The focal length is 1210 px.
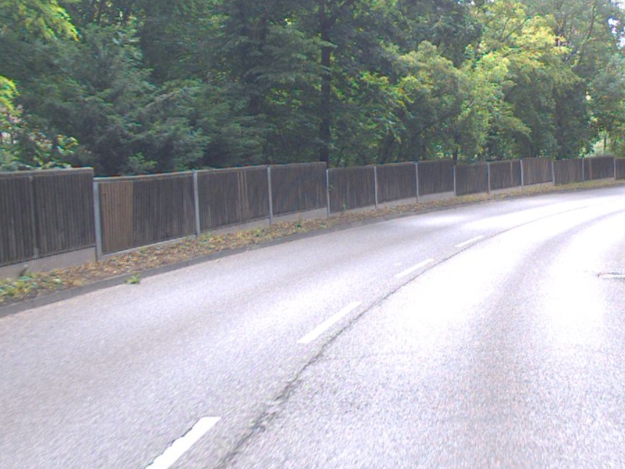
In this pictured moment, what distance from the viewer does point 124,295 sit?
1451cm

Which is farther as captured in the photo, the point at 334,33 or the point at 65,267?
the point at 334,33

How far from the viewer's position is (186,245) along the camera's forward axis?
755 inches

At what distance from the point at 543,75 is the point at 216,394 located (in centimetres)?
4203

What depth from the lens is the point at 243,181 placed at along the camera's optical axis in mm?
22390

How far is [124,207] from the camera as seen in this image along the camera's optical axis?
56.6ft

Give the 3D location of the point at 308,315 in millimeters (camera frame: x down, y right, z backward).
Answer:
(785, -42, -12434)

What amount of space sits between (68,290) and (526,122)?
3751 centimetres

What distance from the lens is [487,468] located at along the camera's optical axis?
20.1 ft

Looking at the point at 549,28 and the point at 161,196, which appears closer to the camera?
the point at 161,196

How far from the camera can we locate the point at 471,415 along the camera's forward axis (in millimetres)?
7511

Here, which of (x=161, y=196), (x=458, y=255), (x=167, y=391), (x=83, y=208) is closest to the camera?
(x=167, y=391)

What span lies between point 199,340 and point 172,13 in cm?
2232

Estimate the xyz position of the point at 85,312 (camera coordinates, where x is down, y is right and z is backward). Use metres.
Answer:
(0.76, -2.31, -12.84)

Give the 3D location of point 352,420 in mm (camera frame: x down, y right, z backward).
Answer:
(1069, 243, -7386)

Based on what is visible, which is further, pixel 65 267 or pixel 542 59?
pixel 542 59

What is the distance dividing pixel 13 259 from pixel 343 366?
231 inches

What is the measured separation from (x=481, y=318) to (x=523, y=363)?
8.77 ft

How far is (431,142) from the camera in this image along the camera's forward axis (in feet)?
137

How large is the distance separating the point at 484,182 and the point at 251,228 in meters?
20.5

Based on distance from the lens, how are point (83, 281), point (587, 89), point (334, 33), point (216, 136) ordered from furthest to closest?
point (587, 89)
point (334, 33)
point (216, 136)
point (83, 281)

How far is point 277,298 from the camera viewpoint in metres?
14.0

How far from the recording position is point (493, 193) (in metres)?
42.8
